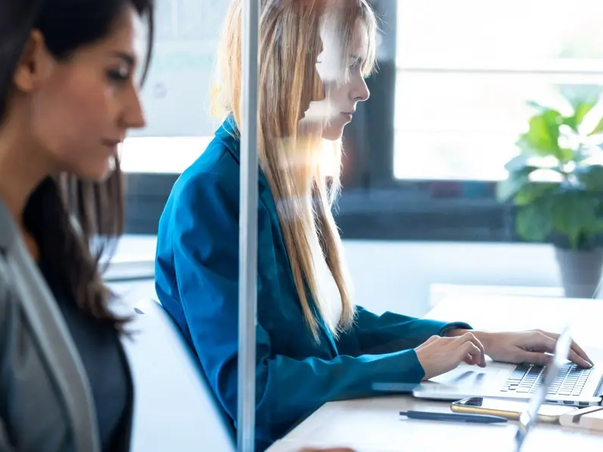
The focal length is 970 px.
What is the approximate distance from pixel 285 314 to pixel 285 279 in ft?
0.17

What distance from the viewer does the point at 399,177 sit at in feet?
7.55

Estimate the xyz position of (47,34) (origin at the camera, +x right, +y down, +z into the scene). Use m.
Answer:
(-0.19, -0.14, 0.73)

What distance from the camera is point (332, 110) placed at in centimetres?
151

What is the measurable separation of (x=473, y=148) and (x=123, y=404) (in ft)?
5.47

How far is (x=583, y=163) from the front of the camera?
82.9 inches

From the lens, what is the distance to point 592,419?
1.19 meters

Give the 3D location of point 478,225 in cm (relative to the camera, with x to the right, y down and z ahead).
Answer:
(43, 0, 237)

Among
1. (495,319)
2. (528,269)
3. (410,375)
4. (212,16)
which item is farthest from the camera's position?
(528,269)

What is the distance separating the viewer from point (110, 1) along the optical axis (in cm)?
76

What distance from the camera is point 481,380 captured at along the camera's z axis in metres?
1.40

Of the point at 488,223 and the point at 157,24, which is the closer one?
the point at 157,24

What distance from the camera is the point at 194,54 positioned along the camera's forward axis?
1.09 meters

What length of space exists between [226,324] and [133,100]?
0.52 metres

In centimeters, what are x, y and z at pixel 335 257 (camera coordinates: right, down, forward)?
(5, 5, 157)

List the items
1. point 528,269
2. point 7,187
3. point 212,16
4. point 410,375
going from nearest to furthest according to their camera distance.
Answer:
point 7,187 → point 212,16 → point 410,375 → point 528,269

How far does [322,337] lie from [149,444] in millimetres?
469

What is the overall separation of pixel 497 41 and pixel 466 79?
0.12m

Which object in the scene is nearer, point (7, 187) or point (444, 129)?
point (7, 187)

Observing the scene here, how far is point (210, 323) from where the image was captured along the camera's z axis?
1.28 metres

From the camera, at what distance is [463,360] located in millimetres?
1400

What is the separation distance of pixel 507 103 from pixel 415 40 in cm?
30
